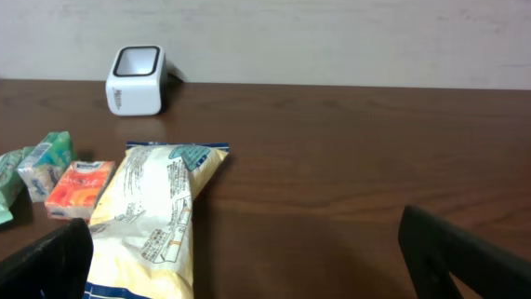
What is the longest dimension of the teal packet at pixel (43, 165) (m)? around 0.072 m
I'm wondering whether the teal packet at pixel (43, 165) is less wide than 0.018 m. nope
I'd like to know the distance between the teal packet at pixel (43, 165) and the chip bag at pixel (140, 221). I need it in m. Just about 0.147 m.
From this vantage point, how far off is the chip bag at pixel (140, 221) (m)? 0.262 m.
What depth does the camera see the teal packet at pixel (43, 165) at (m)? 0.324 m or so.
